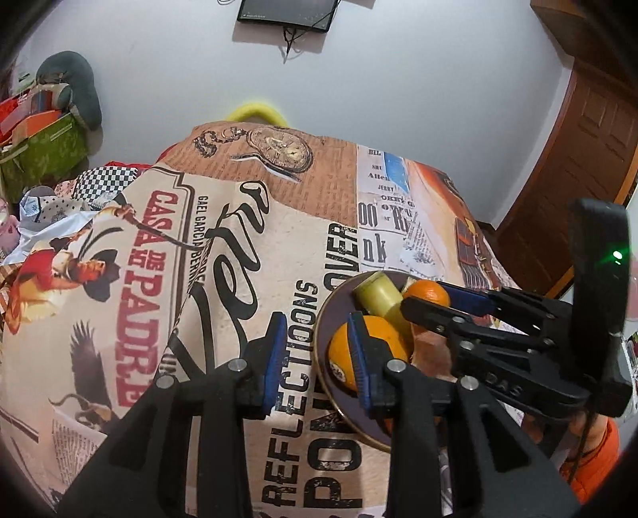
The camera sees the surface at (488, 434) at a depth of 4 centimeters.
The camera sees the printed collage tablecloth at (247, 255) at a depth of 24 centimeters.
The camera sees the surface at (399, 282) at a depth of 26 centimeters.
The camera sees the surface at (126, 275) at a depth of 17 centimeters.
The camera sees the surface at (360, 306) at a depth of 23 centimeters.
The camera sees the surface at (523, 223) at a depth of 152 centimeters.
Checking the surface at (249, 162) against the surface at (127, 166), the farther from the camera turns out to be the surface at (127, 166).
